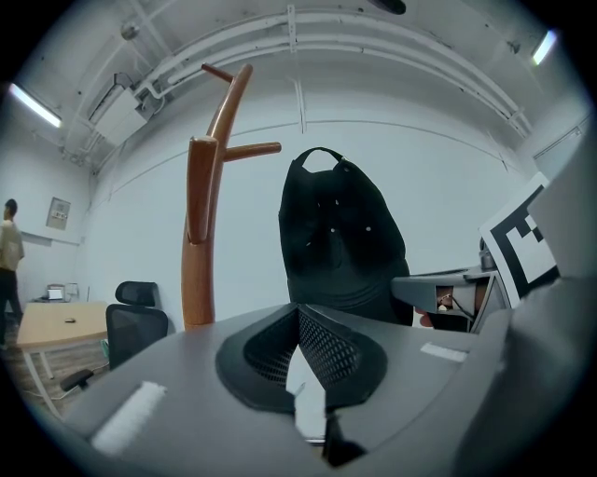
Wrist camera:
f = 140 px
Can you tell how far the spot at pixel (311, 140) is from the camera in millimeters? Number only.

762

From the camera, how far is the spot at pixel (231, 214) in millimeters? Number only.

714

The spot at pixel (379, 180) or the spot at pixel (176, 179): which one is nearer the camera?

spot at pixel (379, 180)

